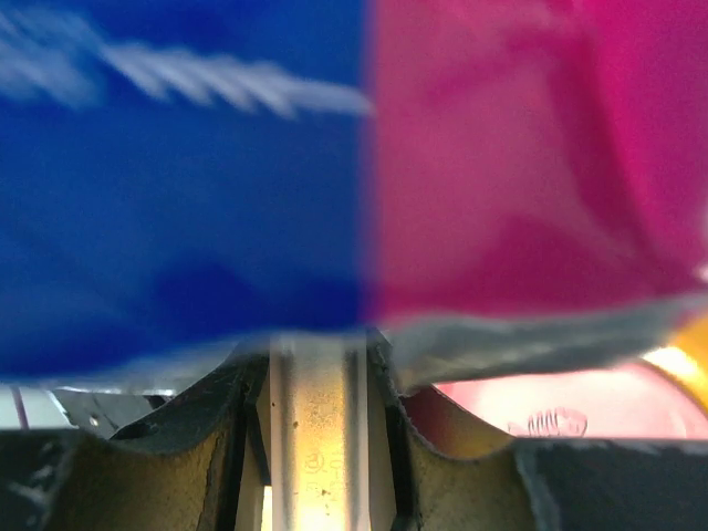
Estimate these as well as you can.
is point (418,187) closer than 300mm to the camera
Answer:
Yes.
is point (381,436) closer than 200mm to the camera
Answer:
Yes.
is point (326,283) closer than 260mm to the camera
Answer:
Yes.
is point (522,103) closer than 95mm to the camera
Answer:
No.
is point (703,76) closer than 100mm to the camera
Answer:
No.
